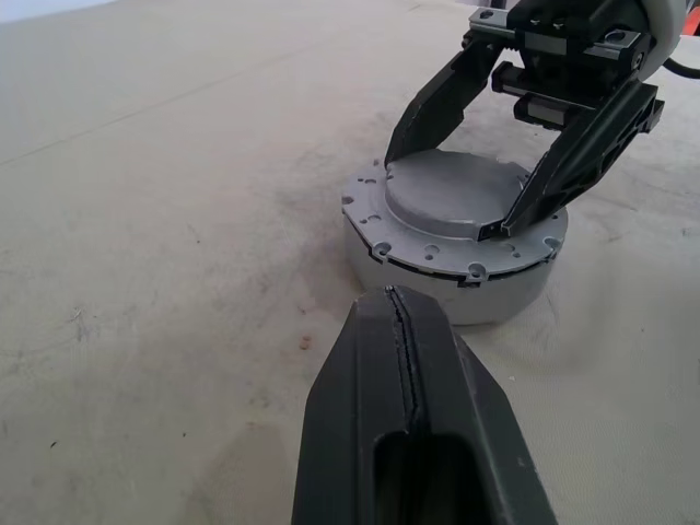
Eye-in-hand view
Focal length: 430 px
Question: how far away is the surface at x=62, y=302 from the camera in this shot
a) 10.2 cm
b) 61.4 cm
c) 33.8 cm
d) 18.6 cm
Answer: d)

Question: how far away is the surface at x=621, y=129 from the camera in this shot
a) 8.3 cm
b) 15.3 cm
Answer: b)

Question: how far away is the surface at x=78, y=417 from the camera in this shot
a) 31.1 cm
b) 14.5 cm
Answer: b)

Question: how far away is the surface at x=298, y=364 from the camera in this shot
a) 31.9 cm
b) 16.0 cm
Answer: b)

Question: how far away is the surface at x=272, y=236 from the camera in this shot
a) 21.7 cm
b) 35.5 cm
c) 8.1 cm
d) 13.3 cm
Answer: a)

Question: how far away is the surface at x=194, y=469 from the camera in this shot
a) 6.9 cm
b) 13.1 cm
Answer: b)

